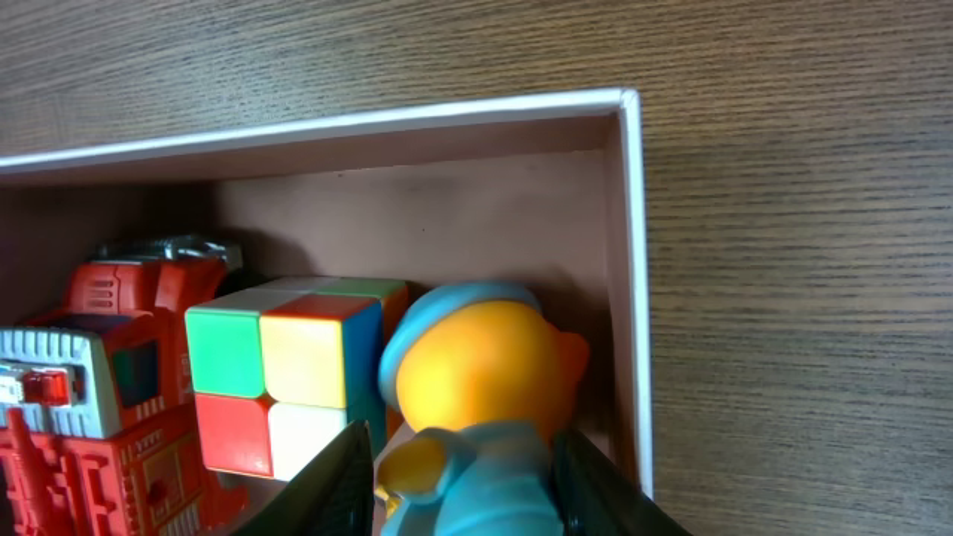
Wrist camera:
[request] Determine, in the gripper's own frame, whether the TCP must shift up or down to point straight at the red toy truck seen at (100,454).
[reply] You'd move down.
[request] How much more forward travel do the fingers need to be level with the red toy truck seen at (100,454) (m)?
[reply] 0.025 meters in the pointing direction.
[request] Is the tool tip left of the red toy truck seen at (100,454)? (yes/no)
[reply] no
